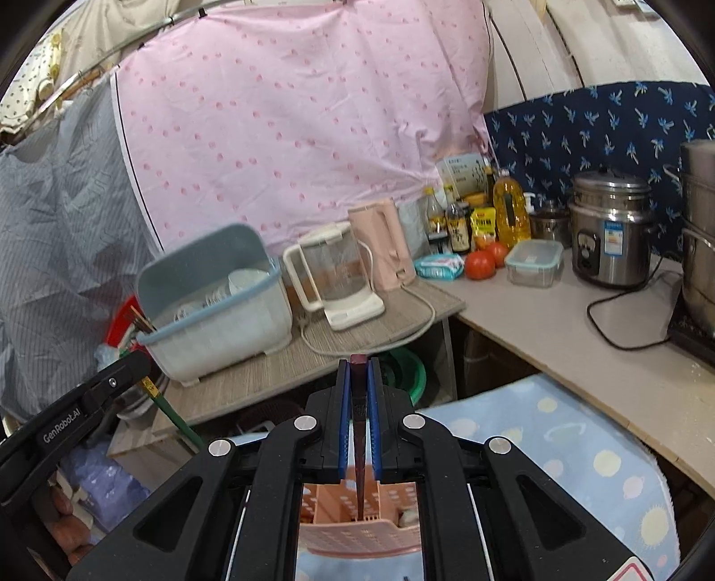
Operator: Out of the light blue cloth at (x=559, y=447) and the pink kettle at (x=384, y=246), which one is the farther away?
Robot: the pink kettle
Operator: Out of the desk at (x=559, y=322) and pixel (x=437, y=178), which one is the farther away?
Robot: pixel (x=437, y=178)
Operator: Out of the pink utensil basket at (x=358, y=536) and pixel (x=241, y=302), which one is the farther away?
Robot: pixel (x=241, y=302)
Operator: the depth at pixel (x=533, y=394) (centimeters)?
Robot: about 38.3 cm
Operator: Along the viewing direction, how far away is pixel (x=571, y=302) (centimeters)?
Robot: about 49.1 cm
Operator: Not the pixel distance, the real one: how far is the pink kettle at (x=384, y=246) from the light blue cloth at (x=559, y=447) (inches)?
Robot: about 23.6 in
